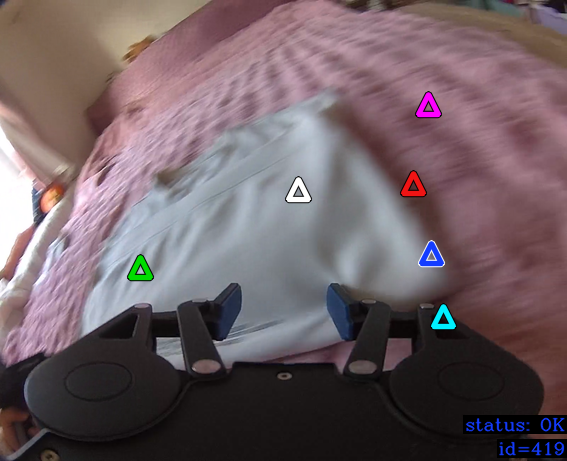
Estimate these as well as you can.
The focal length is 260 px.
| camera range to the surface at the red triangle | 16 centimetres. |
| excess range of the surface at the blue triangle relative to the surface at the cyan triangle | 5 centimetres. |
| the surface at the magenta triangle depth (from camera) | 20 centimetres. |
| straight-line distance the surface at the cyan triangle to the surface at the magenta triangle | 20 centimetres. |
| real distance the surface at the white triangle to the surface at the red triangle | 9 centimetres. |
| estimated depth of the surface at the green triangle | 29 centimetres. |
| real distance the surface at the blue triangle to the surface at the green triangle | 31 centimetres. |
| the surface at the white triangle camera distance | 20 centimetres. |
